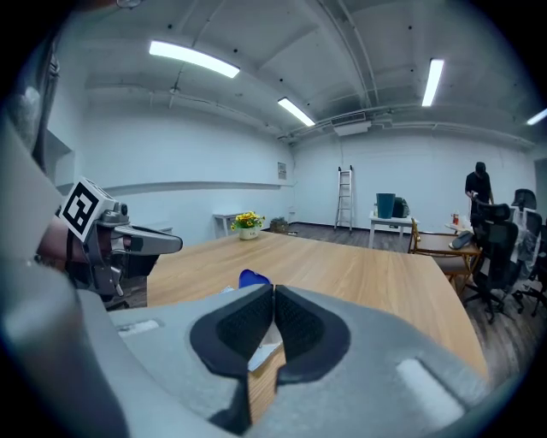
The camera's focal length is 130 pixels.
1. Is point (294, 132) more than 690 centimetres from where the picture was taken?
No
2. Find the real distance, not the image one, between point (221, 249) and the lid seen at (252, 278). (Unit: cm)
That's roughly 44.9 centimetres.
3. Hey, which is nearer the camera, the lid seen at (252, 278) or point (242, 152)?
The lid seen at (252, 278) is nearer the lens.
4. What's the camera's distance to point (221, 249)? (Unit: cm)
It's roughly 66.6 centimetres from the lens.
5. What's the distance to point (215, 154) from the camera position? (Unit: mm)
Depth: 2491 millimetres.
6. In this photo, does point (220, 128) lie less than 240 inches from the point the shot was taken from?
Yes
